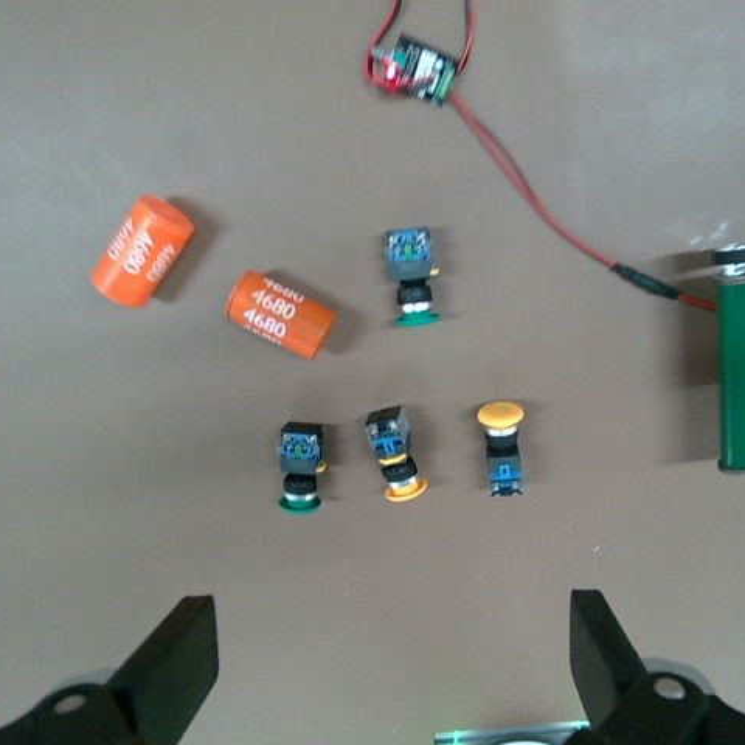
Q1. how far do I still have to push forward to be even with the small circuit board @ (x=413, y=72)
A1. 0.315 m

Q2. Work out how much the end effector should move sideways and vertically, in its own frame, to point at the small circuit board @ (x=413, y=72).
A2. left: 0.006 m, then up: 0.269 m

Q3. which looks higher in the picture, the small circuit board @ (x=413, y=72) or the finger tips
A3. the small circuit board @ (x=413, y=72)

